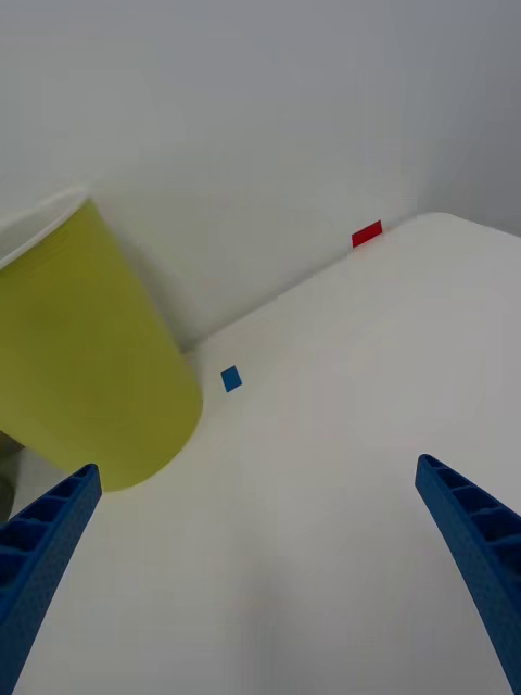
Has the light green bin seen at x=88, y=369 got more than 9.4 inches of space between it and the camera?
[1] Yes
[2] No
[1]
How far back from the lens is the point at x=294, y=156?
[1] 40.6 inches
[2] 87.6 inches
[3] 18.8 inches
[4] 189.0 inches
[3]
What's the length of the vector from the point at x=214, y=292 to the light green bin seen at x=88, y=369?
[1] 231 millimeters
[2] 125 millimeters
[1]
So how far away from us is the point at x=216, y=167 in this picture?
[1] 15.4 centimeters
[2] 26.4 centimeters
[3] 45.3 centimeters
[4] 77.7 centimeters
[3]
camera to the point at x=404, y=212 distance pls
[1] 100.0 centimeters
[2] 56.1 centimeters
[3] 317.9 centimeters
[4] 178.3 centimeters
[2]
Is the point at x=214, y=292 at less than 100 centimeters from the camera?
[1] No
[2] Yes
[2]
